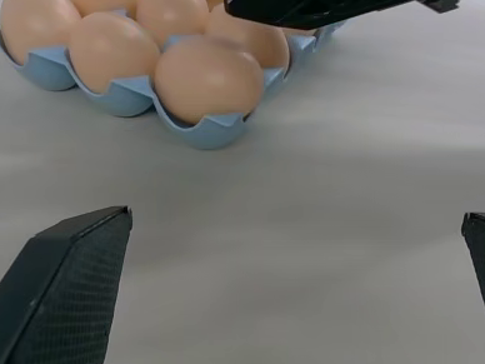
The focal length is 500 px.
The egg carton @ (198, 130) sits 7 inches from the camera.
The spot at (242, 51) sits 7 inches from the camera.
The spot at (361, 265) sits 6 inches from the camera.
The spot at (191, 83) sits 7 inches from the camera.
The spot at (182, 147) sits 8 inches from the camera.
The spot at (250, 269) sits 6 inches from the camera.
